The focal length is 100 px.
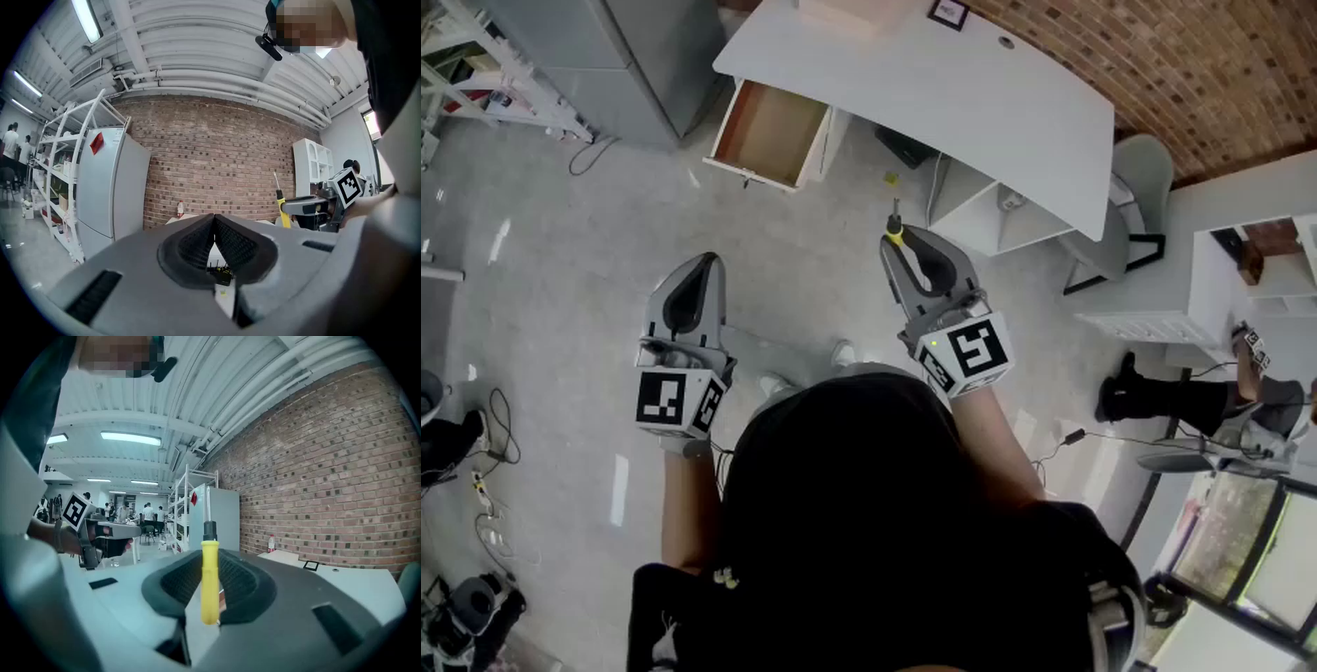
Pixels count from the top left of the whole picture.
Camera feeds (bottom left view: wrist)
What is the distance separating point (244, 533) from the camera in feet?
4.24

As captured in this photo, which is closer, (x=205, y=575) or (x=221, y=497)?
(x=205, y=575)

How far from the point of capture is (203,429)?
1.71 metres

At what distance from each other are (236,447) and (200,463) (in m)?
1.16

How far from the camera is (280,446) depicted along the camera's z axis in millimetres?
876

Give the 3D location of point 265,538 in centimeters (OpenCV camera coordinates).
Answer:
(63.0, 40.9, 101.0)

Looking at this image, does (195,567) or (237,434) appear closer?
(195,567)

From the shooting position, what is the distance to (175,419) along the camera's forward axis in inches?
57.25

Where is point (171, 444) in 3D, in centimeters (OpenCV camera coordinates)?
(-98.3, -148.3, 223.5)

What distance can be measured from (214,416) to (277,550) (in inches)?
89.21

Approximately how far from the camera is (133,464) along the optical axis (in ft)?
8.58

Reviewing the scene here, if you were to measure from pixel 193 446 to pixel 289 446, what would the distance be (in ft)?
6.19

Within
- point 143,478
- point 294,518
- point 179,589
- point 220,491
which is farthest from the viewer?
point 143,478

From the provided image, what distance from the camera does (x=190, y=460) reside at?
2.44m

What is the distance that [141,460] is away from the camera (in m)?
2.73

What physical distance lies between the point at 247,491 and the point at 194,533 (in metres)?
0.90

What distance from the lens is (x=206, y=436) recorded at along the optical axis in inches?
60.02
